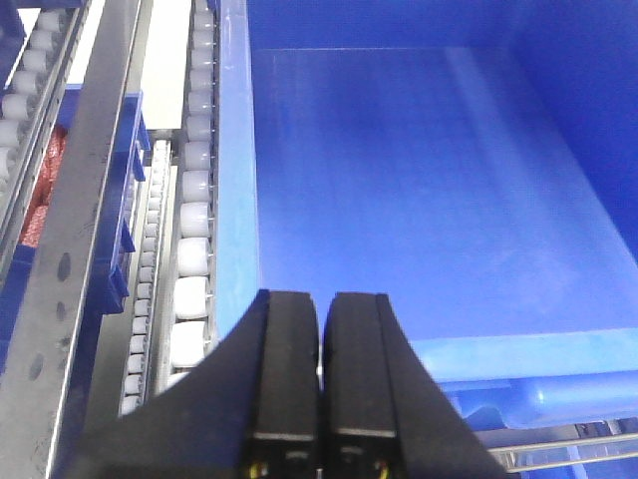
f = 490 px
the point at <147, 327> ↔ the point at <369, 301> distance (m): 0.78
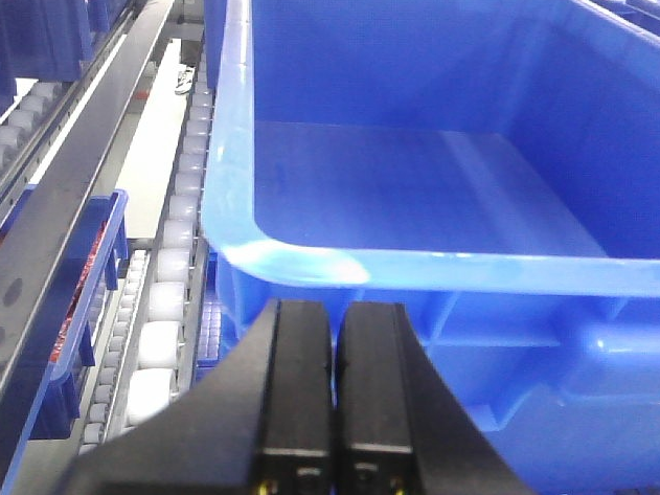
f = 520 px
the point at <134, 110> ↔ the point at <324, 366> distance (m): 0.47
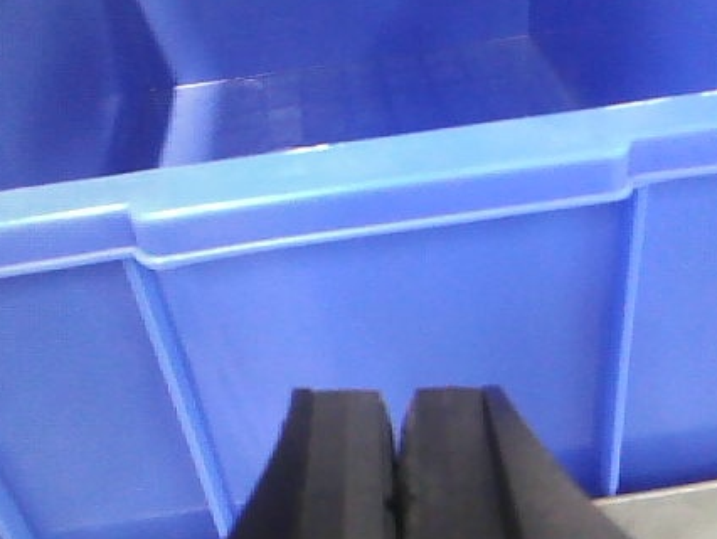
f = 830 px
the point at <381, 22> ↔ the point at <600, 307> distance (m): 0.43
